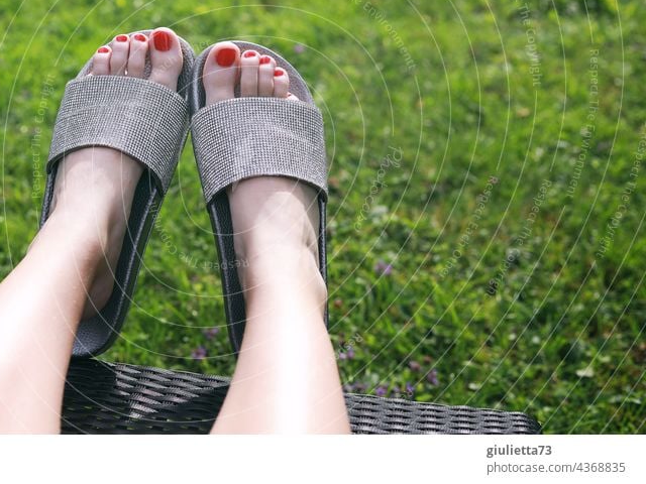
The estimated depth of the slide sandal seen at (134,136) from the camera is 80.8 centimetres.
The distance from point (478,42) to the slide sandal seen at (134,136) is 40.8 centimetres.
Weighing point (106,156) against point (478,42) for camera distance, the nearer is point (106,156).
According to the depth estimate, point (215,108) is 82.8 centimetres from the camera.
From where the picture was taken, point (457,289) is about 88.1 centimetres away.
